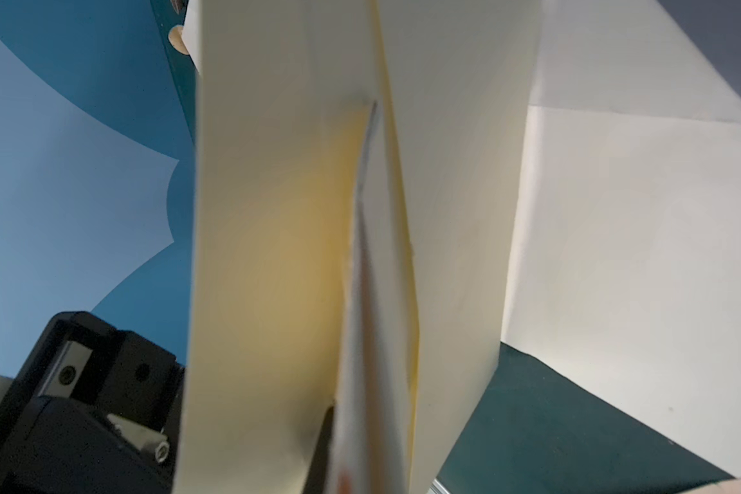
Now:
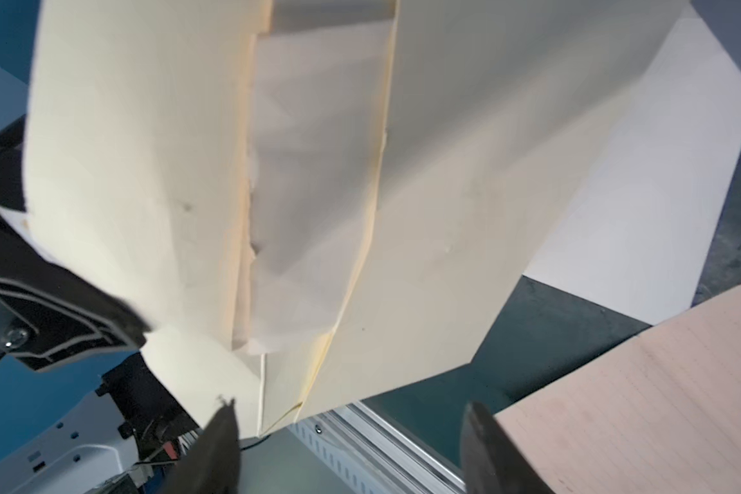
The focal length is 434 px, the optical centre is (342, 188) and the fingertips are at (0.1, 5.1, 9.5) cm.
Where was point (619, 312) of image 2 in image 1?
[691, 452]
